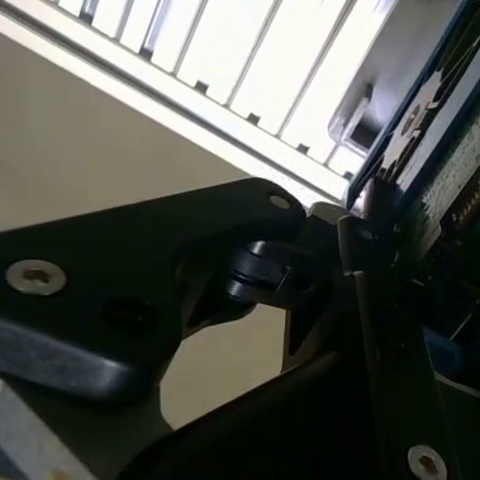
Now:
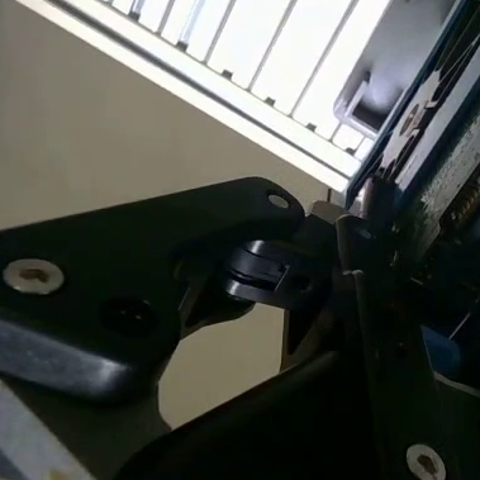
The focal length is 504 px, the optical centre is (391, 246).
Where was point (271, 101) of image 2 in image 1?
[255, 119]
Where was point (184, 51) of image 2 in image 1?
[148, 59]
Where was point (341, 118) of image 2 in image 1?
[338, 140]
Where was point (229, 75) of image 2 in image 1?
[204, 88]
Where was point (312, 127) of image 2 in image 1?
[303, 148]
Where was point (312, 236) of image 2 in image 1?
on the gripper
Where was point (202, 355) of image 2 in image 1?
[201, 366]
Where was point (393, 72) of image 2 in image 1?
[397, 83]
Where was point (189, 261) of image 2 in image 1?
on the gripper
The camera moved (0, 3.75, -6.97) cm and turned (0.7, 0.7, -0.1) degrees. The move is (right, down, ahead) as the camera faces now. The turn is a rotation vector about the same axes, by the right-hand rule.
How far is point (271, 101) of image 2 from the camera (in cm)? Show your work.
Same point in image 1: (255, 119)
Lens distortion: small
Without the rotation = (255, 119) rotated by (-0.7, -0.7, 0.1) degrees = (249, 125)
Shift in y = 125 - 101 = 24 px
Pixels from centre = 125 - 246 = -121 px
Depth = (focal length * move down - pixels from centre * move ahead) / shift = (504 * 3.75 - (-121) * (-6.97)) / 24 = (1890 - 843.37) / 24 = 1046.63 / 24 = 43.6 cm
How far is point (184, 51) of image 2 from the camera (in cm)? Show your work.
Same point in image 1: (148, 59)
Lens distortion: small
Without the rotation = (148, 59) rotated by (-0.7, -0.7, 0.1) degrees = (142, 64)
Shift in x = 142 - 184 = -42 px
Pixels from centre = 142 - 391 = -249 px
Depth = (focal length * move right - pixels from centre * move ahead) / shift = (504 * 0 - (-249) * (-6.97)) / (-42) = (0 - 1735.53) / (-42) = -1735.53 / (-42) = 41.3 cm
